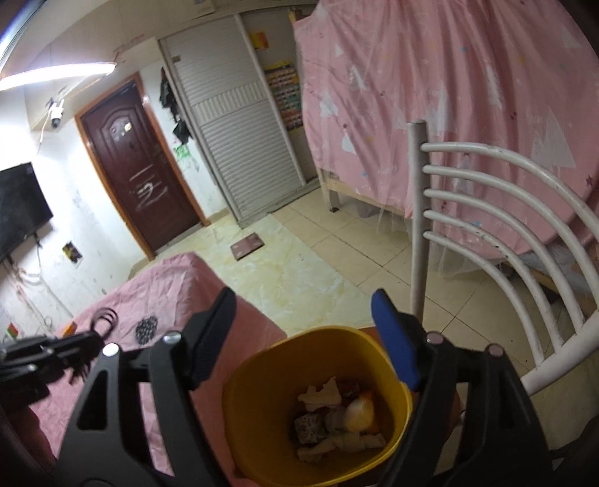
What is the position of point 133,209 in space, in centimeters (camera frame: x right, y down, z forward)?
(-197.8, -31.2, 214.5)

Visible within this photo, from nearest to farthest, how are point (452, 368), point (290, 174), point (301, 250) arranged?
point (452, 368) < point (301, 250) < point (290, 174)

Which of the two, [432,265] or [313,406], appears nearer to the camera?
[313,406]

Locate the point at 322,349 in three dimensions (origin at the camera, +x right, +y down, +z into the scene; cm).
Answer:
(2.9, 17.2, 32.0)

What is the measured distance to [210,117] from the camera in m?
1.66

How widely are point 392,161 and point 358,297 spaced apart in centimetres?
71.1

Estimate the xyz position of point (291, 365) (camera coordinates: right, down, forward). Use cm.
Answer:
(-1.8, 20.6, 32.5)

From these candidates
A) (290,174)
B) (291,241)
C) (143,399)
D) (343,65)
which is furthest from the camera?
(290,174)

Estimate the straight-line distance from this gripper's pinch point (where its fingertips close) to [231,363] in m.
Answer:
0.24

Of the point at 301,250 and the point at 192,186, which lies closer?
the point at 301,250

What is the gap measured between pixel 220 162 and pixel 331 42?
133.4 centimetres

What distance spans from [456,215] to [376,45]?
88.2 cm

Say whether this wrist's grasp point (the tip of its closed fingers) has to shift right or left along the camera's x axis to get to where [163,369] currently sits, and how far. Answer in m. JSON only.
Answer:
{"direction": "left", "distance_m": 0.047}

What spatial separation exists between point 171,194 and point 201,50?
163.7cm

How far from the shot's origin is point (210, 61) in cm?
143.9

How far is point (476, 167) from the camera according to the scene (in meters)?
0.67

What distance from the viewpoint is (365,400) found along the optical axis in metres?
0.33

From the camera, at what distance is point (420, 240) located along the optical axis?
1.160ft

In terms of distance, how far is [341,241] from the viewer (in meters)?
1.53

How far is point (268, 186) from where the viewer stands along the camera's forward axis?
2.16 m

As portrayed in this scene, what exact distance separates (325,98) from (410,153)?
3.916 feet

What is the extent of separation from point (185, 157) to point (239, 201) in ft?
2.94

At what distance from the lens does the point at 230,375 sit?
10.72 inches

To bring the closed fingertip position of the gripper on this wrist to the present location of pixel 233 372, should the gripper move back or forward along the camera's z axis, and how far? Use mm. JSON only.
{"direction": "forward", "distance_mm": 145}

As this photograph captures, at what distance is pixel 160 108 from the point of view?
72.04 inches

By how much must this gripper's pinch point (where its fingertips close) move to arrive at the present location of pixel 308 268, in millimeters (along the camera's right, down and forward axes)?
(29, 163, 1286)

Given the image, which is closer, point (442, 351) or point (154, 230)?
point (442, 351)
